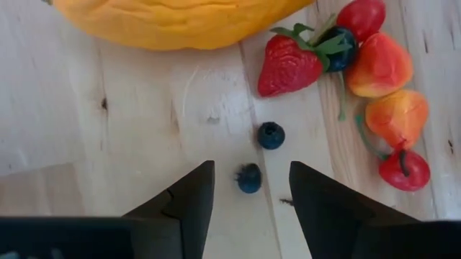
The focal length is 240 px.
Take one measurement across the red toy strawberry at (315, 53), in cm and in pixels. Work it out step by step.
Physical span ≈ 5.0 cm
Opposite edges: (263, 64), (352, 46)
Span in pixels = √((352 - 263)² + (64 - 46)²) = 91 px
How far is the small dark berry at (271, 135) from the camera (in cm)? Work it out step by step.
Physical span ≈ 1.4 cm
Opposite edges: (271, 122), (271, 149)
Span in pixels = 149 - 122 = 27 px
Depth = focal length · physical span / span in pixels = 240 · 1.4 / 27 = 12.4 cm
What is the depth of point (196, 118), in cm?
12.6
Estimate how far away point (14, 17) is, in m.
0.11
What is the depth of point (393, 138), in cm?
13.7
